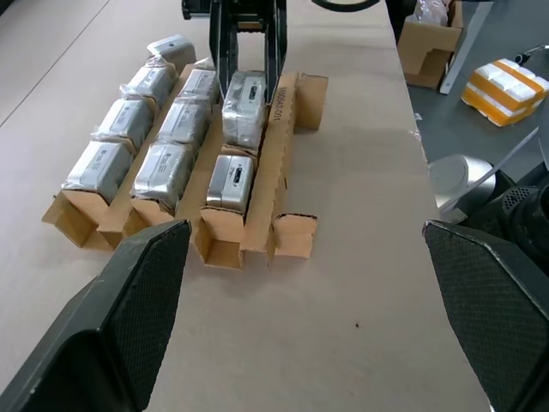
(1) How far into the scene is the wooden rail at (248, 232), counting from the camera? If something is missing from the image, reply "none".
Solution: none
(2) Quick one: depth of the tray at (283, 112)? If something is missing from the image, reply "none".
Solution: 26.2cm
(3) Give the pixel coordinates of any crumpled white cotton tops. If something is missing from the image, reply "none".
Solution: none
